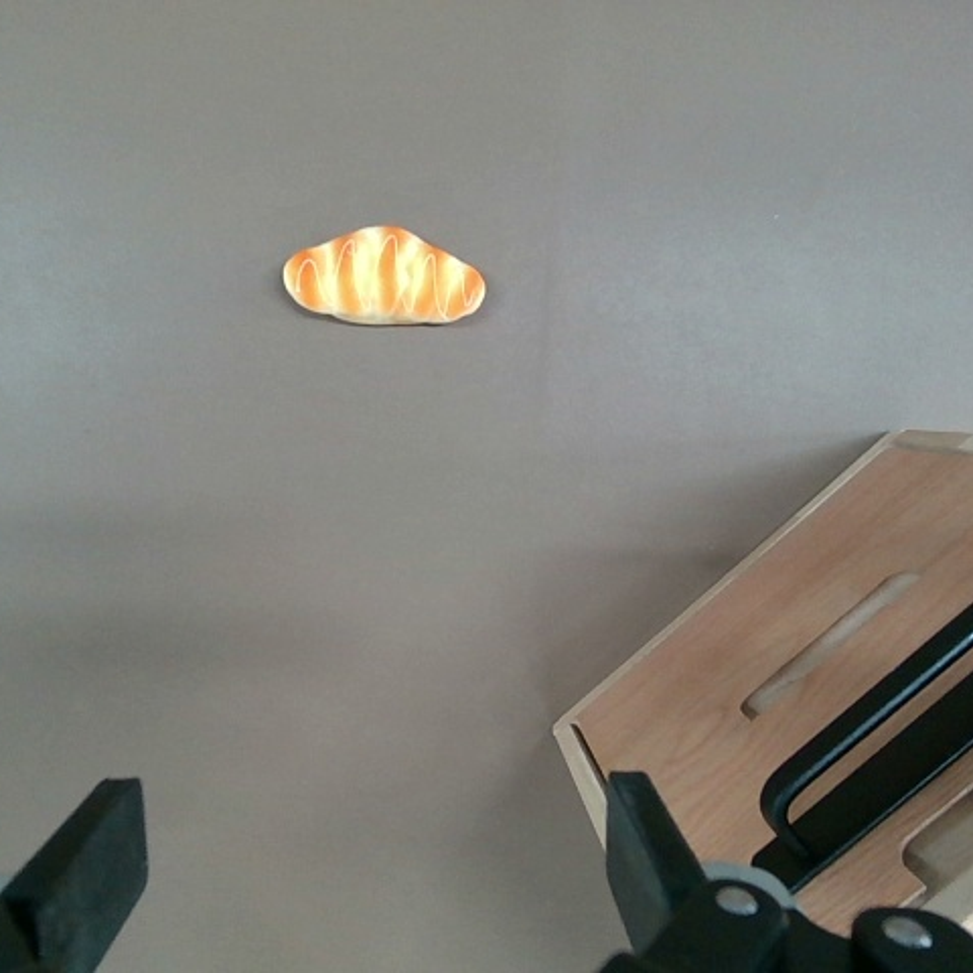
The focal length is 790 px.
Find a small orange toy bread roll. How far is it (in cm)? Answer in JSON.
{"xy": [376, 274], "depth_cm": 51.0}
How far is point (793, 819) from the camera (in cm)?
33.8
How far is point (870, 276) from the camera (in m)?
0.554
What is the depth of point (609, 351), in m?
0.553
